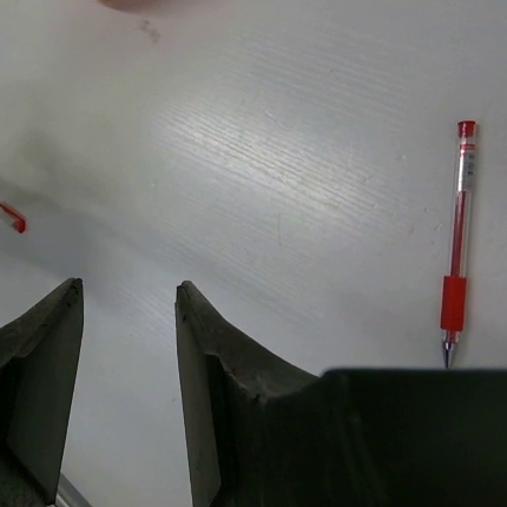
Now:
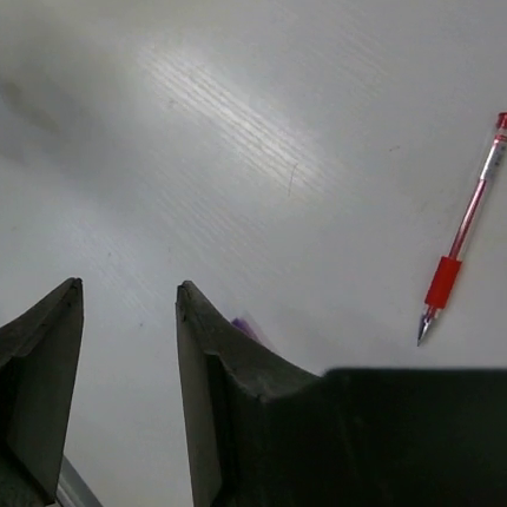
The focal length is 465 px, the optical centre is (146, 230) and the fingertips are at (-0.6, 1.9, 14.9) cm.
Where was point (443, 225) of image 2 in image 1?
[436, 243]
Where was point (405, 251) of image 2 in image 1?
[406, 278]
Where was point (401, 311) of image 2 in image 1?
[419, 339]
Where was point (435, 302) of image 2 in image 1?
[451, 325]
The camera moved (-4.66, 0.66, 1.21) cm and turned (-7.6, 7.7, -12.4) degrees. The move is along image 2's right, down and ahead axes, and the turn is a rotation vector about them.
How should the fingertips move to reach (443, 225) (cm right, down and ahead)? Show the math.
Match in image 1: (436, 243)
Lens distortion: small
Corrected for the turn = (436, 243) rotated by (7.6, -7.7, 12.4) degrees = (353, 234)
Disparity in x = 353 - 443 = -90 px
Pixels from centre = 353 - 146 = 207 px
Depth = (focal length * move right - pixels from centre * move ahead) / disparity = (465 * (-4.66) - 207 * 1.21) / (-90) = (-2166.9 - 250.47) / (-90) = -2417.37 / (-90) = 26.9 cm
Right of the camera ~ 17.4 cm
Down from the camera ~ -0.3 cm
From the fingertips = (right, down, depth) - fingertips = (17.4, -0.3, 26.9) - (-0.6, 1.9, 14.9) = (18.0, -2.2, 12.0) cm
If I closed now, would that point be between the fingertips? no
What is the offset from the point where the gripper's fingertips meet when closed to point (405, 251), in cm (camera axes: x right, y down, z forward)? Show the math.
Match in image 1: (406, 278)
Lens distortion: small
Corrected for the turn = (406, 278) rotated by (7.6, -7.7, 12.4) degrees = (319, 260)
Disparity in x = 319 - 405 = -86 px
Pixels from centre = 319 - 146 = 173 px
Depth = (focal length * move right - pixels from centre * move ahead) / disparity = (465 * (-4.66) - 173 * 1.21) / (-86) = (-2166.9 - 209.33) / (-86) = -2376.23 / (-86) = 27.6 cm
Right of the camera ~ 15.5 cm
Down from the camera ~ 1.3 cm
From the fingertips = (right, down, depth) - fingertips = (15.5, 1.3, 27.6) - (-0.6, 1.9, 14.9) = (16.1, -0.6, 12.7) cm
If I closed now, would that point be between the fingertips? no
